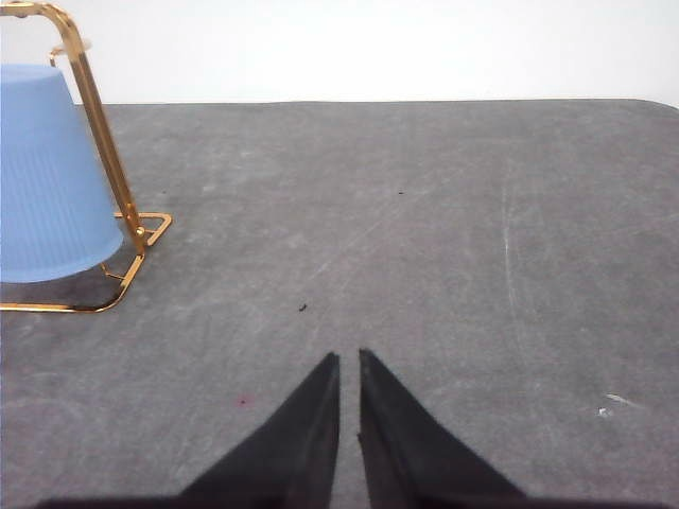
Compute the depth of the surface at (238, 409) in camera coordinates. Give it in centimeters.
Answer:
About 25.0 cm from the camera.
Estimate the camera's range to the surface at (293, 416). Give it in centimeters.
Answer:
Approximately 9.0 cm.
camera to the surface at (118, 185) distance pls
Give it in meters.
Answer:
Roughly 0.331 m from the viewpoint.
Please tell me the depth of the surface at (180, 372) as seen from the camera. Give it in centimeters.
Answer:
The camera is 27.1 cm from the surface at (180, 372).
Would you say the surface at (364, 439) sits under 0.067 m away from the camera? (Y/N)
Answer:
N
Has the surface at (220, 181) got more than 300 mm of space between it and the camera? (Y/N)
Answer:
Y
